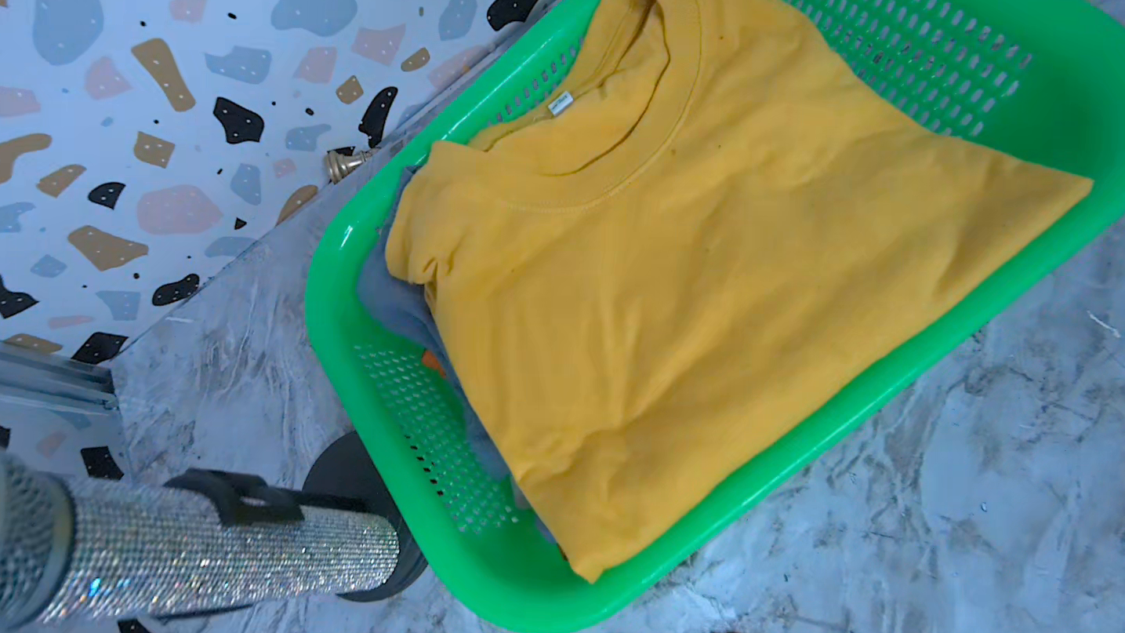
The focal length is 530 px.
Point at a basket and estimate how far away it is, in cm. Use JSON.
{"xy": [531, 604], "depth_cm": 24.4}
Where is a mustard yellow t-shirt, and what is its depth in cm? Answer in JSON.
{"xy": [686, 300], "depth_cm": 26.0}
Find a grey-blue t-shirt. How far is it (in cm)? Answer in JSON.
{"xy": [388, 300], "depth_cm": 30.9}
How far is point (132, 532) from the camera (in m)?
0.155
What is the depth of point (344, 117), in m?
0.451
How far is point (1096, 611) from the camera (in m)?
0.254
